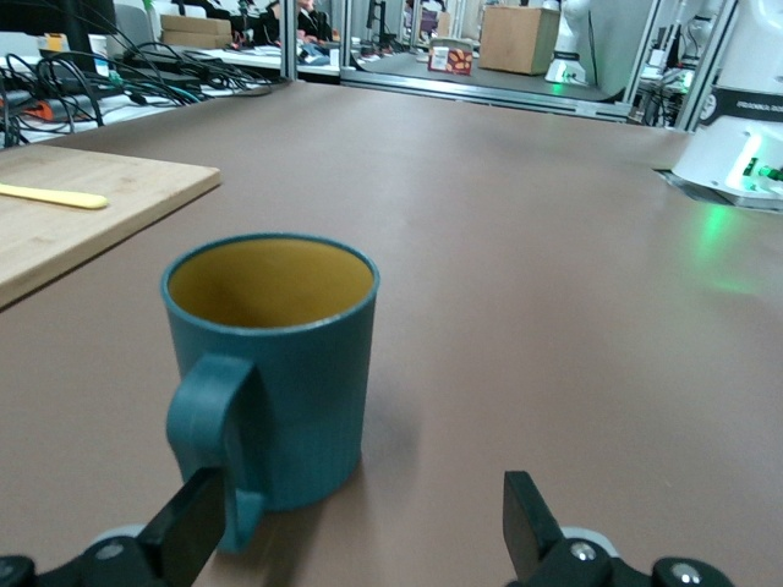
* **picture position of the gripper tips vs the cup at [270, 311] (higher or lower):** lower
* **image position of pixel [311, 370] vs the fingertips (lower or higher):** higher
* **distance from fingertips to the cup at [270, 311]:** 10 cm
